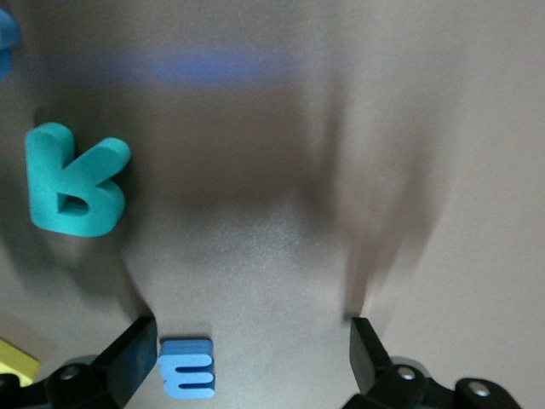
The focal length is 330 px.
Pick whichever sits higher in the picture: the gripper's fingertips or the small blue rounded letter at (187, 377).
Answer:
the gripper's fingertips
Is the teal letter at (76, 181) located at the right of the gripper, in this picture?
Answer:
no
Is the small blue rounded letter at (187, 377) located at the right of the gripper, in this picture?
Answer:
no
